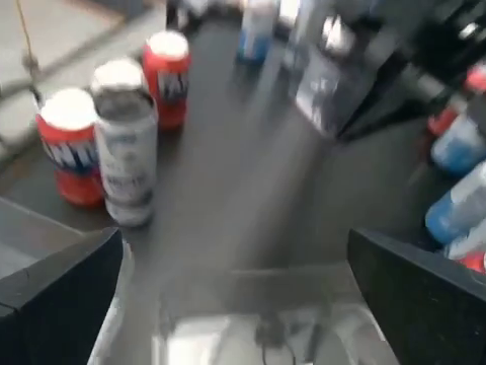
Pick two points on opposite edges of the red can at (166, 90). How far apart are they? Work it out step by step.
Physical size ≈ 13.6 cm
Endpoints: (166, 30), (166, 129)
Apparent size = 129 − 30 = 99 px
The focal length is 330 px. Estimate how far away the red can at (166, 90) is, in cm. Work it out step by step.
Depth = focal length × physical size / apparent size = 330 × 13.6 / 99 = 45.3 cm
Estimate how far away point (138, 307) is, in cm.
33.7
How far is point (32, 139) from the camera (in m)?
0.44
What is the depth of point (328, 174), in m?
0.50
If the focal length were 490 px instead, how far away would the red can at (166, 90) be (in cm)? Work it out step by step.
Depth = focal length × physical size / apparent size = 490 × 13.6 / 99 = 67.3 cm
